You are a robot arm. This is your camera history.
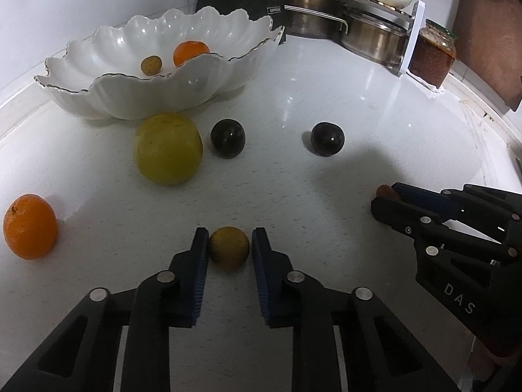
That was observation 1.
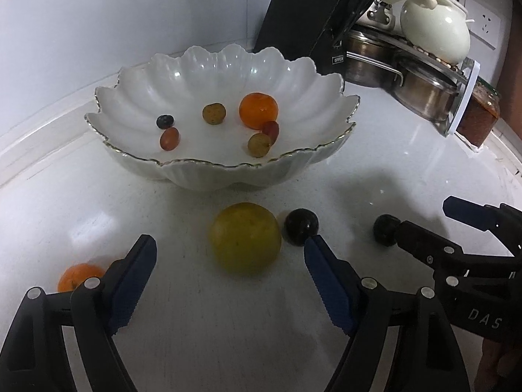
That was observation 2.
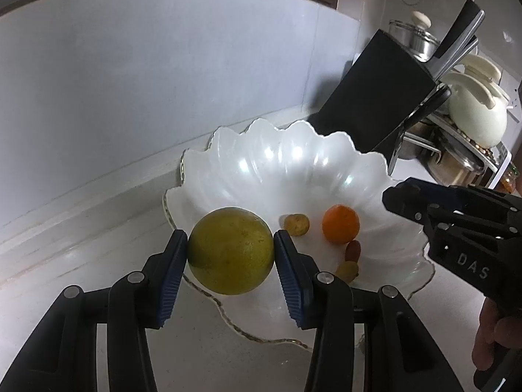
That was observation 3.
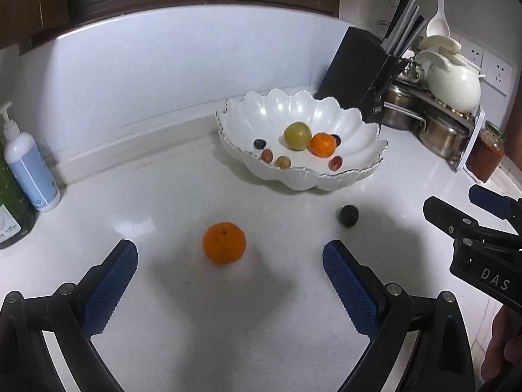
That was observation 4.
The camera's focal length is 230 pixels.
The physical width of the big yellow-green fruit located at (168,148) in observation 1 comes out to 4.5 cm.
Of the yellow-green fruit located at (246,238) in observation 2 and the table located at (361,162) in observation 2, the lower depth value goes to the yellow-green fruit.
